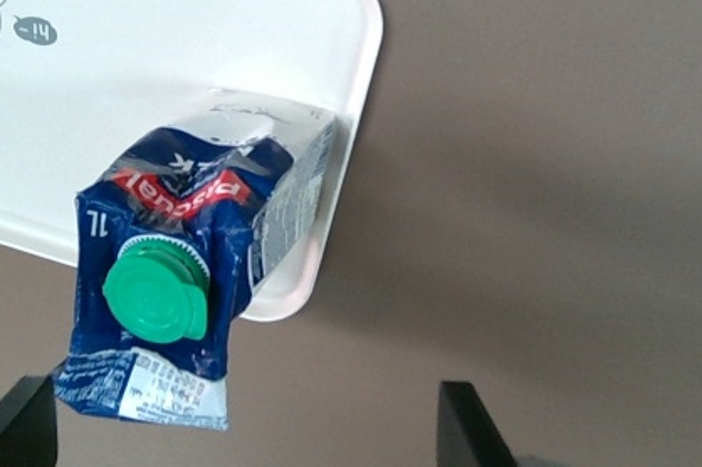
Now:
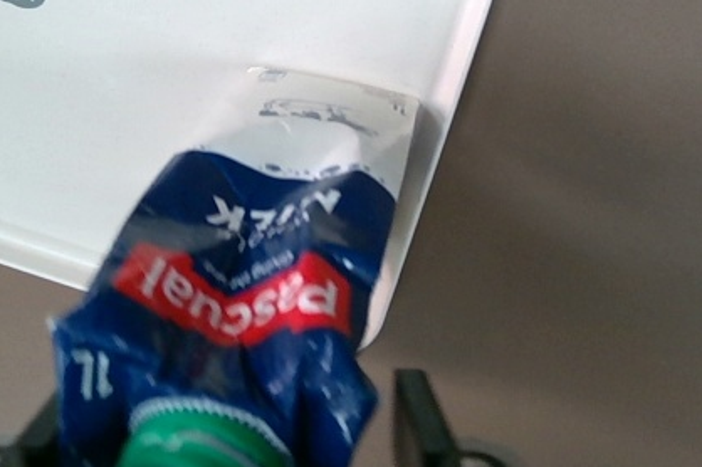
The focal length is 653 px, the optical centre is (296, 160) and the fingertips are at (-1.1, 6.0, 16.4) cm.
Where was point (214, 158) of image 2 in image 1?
[176, 132]
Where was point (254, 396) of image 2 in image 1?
[187, 236]
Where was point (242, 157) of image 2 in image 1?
[195, 132]
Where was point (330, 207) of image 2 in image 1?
[245, 154]
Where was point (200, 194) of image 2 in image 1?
[166, 150]
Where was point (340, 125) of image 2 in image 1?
[263, 116]
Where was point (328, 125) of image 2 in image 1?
[255, 116]
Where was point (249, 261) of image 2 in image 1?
[193, 183]
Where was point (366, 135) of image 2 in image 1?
[280, 122]
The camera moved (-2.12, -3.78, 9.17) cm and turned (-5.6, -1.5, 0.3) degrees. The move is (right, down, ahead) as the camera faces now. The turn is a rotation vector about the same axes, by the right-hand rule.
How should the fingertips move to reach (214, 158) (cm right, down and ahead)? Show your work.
Same point in image 1: (176, 132)
Lens distortion: small
With the camera's turn undone = (176, 132) rotated by (5.6, 1.5, -0.3) degrees = (192, 68)
Disparity in y = 68 - 158 = -90 px
Pixels from centre = 68 - 160 = -92 px
Depth = (focal length * move down - pixels from centre * move ahead) / disparity = (653 * (-3.78) - (-92) * 9.17) / (-90) = (-2468.34 - (-843.64)) / (-90) = -1624.7 / (-90) = 18.1 cm
Right of the camera = (x - centre x) * depth / focal length = (214 - 296) * 18.1 / 653 = -2.3 cm
Down from the camera = (y - centre y) * depth / focal length = (158 - 160) * 18.1 / 653 = -0.1 cm
Offset = (right, down, depth) - fingertips = (-2.3, -0.1, 18.1) - (-1.1, 6.0, 16.4) = (-1.2, -6.1, 1.7) cm
Is that point where the fingertips would close? no
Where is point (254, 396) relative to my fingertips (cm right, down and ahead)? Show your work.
Same point in image 1: (187, 236)
Lens distortion: small
With the camera's turn undone = (187, 236) rotated by (5.6, 1.5, -0.3) degrees = (205, 172)
Disparity in y = 172 - 396 = -224 px
Pixels from centre = 172 - 160 = 12 px
Depth = (focal length * move down - pixels from centre * move ahead) / disparity = (653 * (-3.78) - 12 * 9.17) / (-224) = (-2468.34 - 110.04) / (-224) = -2578.38 / (-224) = 11.5 cm
Right of the camera = (x - centre x) * depth / focal length = (254 - 296) * 11.5 / 653 = -0.7 cm
Down from the camera = (y - centre y) * depth / focal length = (396 - 160) * 11.5 / 653 = 4.2 cm
Offset = (right, down, depth) - fingertips = (-0.7, 4.2, 11.5) - (-1.1, 6.0, 16.4) = (0.4, -1.8, -4.9) cm
Is that point where the fingertips would close? no
